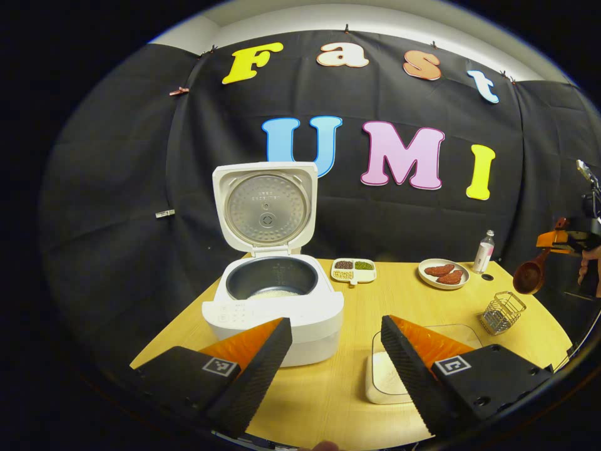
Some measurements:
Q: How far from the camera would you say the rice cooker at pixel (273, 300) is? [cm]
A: 28.6
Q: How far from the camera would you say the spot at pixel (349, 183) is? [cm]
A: 77.9
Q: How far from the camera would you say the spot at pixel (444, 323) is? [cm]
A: 35.7
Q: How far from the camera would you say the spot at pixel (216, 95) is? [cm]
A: 74.2
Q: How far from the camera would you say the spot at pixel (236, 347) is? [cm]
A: 9.7
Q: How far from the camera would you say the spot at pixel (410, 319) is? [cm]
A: 41.3
